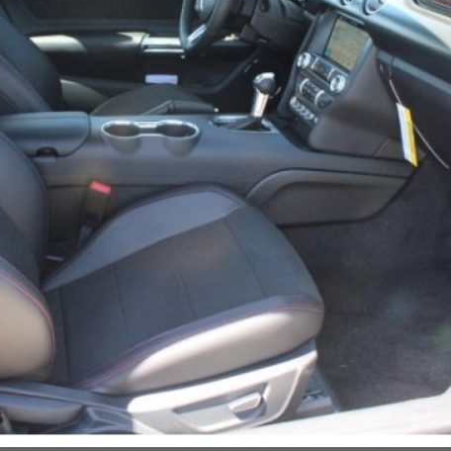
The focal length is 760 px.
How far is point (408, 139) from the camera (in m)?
1.926
